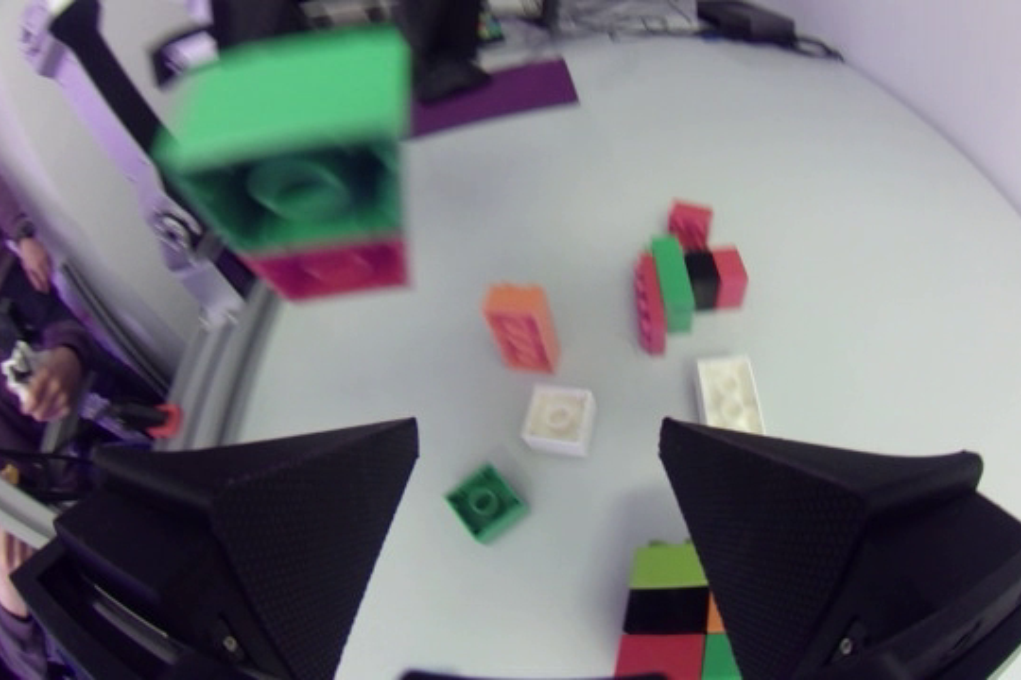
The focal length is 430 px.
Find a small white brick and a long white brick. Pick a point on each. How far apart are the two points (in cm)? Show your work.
Small white brick: at (558, 420), depth ≈ 23.0 cm
Long white brick: at (732, 390), depth ≈ 21.9 cm
Gap in the image plane ≈ 9.7 cm
Depth gap = 23.0 - 21.9 = 1.1 cm
Total distance = √(gap in the image plane² + depth gap²) = √(9.7² + 1.1²) = 9.8 cm
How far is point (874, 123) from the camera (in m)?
0.413
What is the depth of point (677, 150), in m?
0.413
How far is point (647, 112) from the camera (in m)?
0.482
